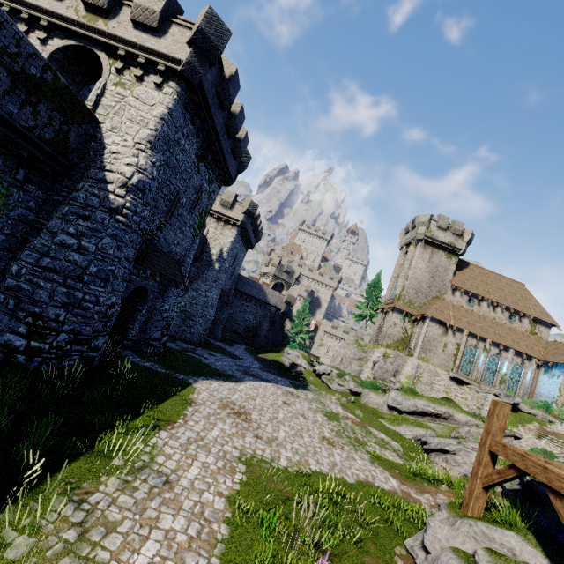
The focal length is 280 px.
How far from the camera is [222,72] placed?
15203 mm

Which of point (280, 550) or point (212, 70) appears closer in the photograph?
point (280, 550)

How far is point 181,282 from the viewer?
1964 centimetres

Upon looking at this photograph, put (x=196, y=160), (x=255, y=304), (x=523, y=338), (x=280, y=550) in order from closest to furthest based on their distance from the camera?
(x=280, y=550) → (x=196, y=160) → (x=523, y=338) → (x=255, y=304)

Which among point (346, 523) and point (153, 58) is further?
point (153, 58)

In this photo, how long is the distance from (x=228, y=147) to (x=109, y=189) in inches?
401

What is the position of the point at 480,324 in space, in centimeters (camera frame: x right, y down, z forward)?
(2570, 553, 3647)

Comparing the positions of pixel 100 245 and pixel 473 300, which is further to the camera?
pixel 473 300

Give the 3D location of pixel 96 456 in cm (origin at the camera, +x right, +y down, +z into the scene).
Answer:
(-458, 432, 696)

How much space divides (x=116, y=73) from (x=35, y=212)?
741cm

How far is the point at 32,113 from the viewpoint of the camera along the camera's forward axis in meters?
10.0

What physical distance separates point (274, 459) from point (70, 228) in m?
12.0

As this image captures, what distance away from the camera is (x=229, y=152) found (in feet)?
66.1

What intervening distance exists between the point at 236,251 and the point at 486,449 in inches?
1234

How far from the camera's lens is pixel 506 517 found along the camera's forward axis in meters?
7.12

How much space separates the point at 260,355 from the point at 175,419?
98.1 feet

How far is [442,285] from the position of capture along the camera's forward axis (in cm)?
3972

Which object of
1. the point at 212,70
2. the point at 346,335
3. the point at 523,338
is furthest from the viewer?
the point at 346,335

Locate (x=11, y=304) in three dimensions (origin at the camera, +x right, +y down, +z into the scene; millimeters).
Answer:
(-10319, 859, 10773)

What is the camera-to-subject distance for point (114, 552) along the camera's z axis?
194 inches

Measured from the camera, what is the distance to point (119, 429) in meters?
8.23

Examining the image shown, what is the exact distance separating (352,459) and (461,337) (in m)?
29.2

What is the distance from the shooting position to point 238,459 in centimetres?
943
